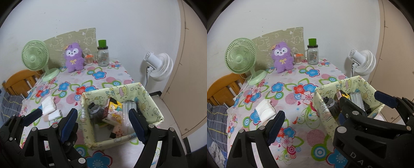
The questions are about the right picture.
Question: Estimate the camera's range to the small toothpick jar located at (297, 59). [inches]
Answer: ~21.4 in

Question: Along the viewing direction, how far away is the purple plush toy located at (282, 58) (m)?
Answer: ~0.461 m

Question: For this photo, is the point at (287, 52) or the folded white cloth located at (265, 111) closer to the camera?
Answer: the folded white cloth located at (265, 111)

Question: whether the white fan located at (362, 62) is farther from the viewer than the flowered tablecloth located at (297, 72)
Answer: yes

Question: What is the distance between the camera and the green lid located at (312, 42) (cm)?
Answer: ~44.2 cm

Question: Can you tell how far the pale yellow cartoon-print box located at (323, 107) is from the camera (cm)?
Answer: ~18.2 cm

